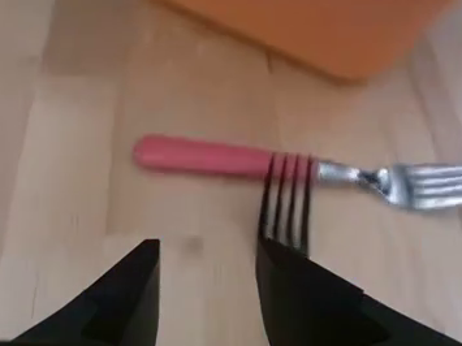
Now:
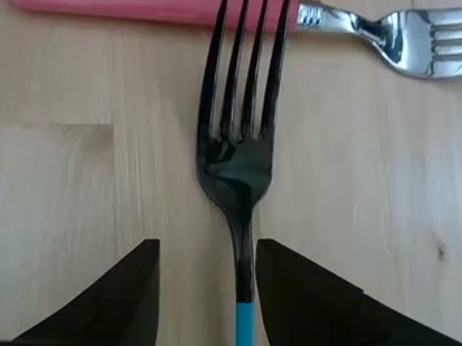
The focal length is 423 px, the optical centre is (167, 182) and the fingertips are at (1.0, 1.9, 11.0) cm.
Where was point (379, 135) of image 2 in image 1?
[385, 249]
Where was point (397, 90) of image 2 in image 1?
[395, 220]
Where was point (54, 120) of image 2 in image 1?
[165, 234]
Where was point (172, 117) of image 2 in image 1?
[239, 235]
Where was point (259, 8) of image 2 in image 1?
[293, 165]
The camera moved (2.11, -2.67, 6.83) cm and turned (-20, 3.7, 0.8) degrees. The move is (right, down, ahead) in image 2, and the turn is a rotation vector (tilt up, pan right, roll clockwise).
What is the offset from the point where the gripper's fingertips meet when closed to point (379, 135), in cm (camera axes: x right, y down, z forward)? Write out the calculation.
Same point in image 1: (385, 249)
Lens distortion: small
Corrected for the turn = (385, 249) rotated by (20, -3.7, -0.8) degrees = (353, 97)
Shift in y = 97 - 135 = -38 px
Pixels from centre = 97 - 182 = -85 px
Depth = (focal length * move down - pixels from centre * move ahead) / shift = (423 * (-2.67) - (-85) * 6.83) / (-38) = (-1129.41 - (-580.55)) / (-38) = -548.86 / (-38) = 14.4 cm
Right of the camera = (x - centre x) * depth / focal length = (379 - 167) * 14.4 / 423 = 7.2 cm
Down from the camera = (y - centre y) * depth / focal length = (135 - 182) * 14.4 / 423 = -1.6 cm
From the fingertips = (right, down, depth) - fingertips = (7.2, -1.6, 14.4) - (1.0, 1.9, 11.0) = (6.2, -3.5, 3.4) cm
If I closed now, would that point be between the fingertips? no
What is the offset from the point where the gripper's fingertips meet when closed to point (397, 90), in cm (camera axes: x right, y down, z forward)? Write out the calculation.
Same point in image 1: (395, 220)
Lens distortion: small
Corrected for the turn = (395, 220) rotated by (20, -3.7, -0.8) degrees = (367, 68)
Shift in x = 367 - 397 = -30 px
Pixels from centre = 367 - 167 = 200 px
Depth = (focal length * move right - pixels from centre * move ahead) / shift = (423 * 2.11 - 200 * 6.83) / (-30) = (892.53 - 1366) / (-30) = -473.47 / (-30) = 15.8 cm
Right of the camera = (x - centre x) * depth / focal length = (397 - 167) * 15.8 / 423 = 8.6 cm
Down from the camera = (y - centre y) * depth / focal length = (90 - 182) * 15.8 / 423 = -3.4 cm
From the fingertips = (right, down, depth) - fingertips = (8.6, -3.4, 15.8) - (1.0, 1.9, 11.0) = (7.6, -5.3, 4.8) cm
If I closed now, would that point be between the fingertips? no
